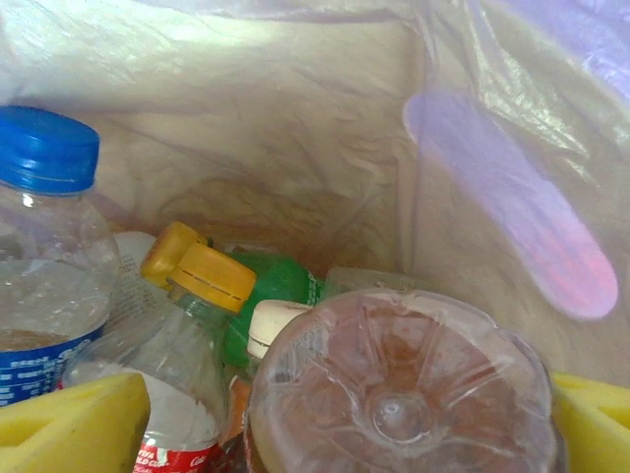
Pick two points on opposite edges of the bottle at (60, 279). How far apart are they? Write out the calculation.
Actual size ≈ 9.2 cm
Endpoints: (60, 115), (60, 378)
Size in the image = 378 - 115 = 263 px
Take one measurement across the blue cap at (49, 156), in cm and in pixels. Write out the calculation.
Actual size ≈ 2.7 cm
Endpoints: (49, 111), (49, 192)
Size in the image = 192 - 111 = 81 px
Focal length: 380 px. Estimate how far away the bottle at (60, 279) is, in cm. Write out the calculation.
Distance from the camera = focal length · actual size / size in the image = 380 · 9.2 / 263 = 13.3 cm
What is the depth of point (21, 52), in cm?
10.5
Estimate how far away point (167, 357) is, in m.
0.134
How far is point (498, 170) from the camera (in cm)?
11.5
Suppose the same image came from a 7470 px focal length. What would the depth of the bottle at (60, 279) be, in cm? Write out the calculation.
Distance from the camera = focal length · actual size / size in the image = 7470 · 9.2 / 263 = 261.3 cm
